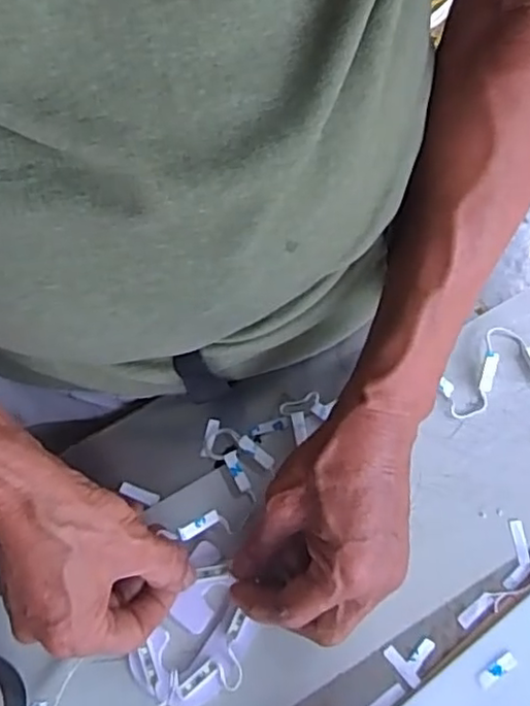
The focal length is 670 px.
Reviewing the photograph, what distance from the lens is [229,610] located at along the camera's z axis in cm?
40.1

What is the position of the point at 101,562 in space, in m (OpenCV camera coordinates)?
(-0.081, 0.104, 0.343)

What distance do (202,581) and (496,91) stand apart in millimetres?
314

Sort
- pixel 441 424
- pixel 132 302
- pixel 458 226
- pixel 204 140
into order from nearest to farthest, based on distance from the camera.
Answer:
pixel 204 140 → pixel 132 302 → pixel 458 226 → pixel 441 424

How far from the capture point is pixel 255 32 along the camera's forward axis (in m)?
0.23

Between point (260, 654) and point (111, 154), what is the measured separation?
30.7 cm

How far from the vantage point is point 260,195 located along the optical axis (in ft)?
0.79

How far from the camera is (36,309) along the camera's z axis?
271mm

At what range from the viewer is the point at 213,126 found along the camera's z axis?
23.2 cm

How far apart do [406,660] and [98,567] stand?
0.19 m

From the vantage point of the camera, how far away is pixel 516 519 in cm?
41.4

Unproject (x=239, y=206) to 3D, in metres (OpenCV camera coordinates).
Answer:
(-0.009, -0.053, 0.240)

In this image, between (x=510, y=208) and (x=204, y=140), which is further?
(x=510, y=208)

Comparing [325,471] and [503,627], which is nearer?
[325,471]

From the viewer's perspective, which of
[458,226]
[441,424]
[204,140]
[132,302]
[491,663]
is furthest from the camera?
[441,424]

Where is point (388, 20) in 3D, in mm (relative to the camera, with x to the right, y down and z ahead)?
(47, -128, 252)

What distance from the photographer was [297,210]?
26.0cm

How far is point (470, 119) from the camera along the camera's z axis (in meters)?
0.32

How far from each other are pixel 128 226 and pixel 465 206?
17.4 cm

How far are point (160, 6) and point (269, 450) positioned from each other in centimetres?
28.4

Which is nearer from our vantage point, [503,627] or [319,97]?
[319,97]

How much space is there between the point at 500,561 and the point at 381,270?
0.19 meters

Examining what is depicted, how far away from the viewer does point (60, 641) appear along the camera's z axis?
337 mm
